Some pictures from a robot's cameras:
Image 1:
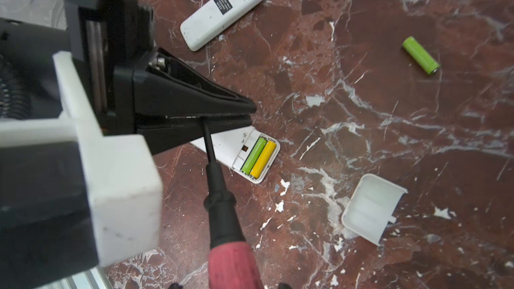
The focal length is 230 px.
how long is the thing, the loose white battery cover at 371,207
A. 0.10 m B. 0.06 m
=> B
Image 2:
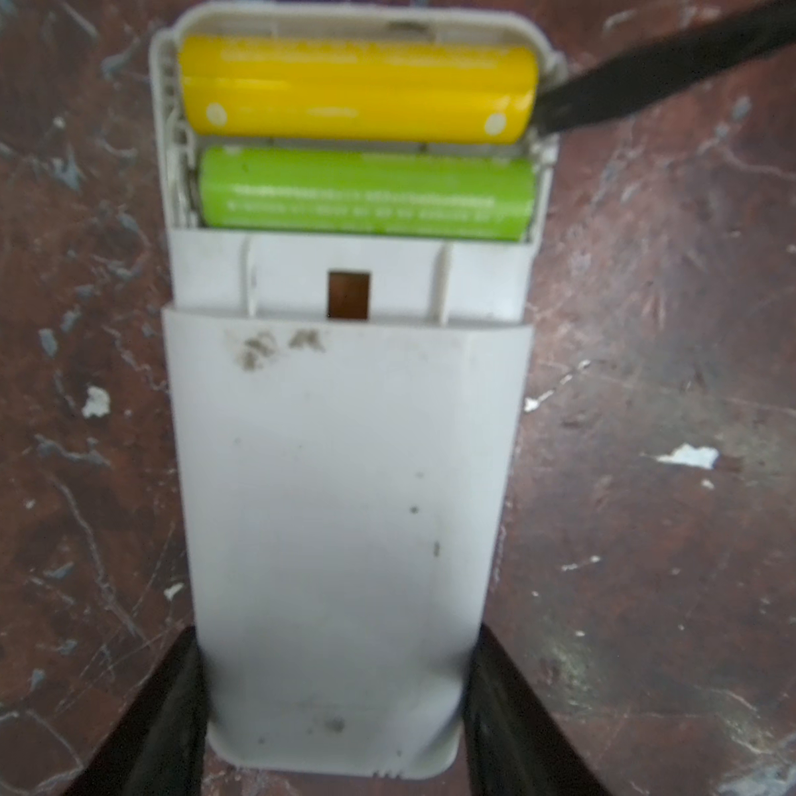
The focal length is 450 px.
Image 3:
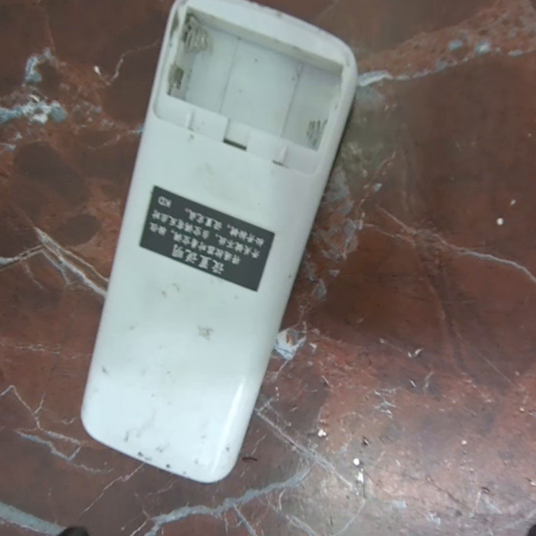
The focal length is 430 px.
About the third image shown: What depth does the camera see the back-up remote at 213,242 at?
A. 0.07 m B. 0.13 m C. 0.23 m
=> B
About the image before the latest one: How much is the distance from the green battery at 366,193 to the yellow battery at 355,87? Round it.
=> 0.01 m
